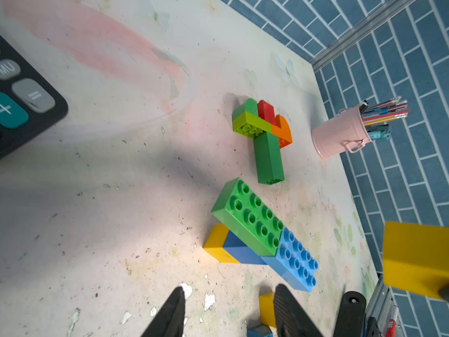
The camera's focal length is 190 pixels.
Operator: If crop_x is updated from the green brick near (x=240, y=211)'s center x to the yellow brick near (x=428, y=255)'s center x, does the crop move toward the right or left?
A. right
B. left
Robot: A.
Operator: If a bug swapped left and right in a detector, which object would it wrongly call the left one, the yellow brick near (x=428, y=255) or the green brick near (x=240, y=211)?
A. the green brick
B. the yellow brick
Robot: B.
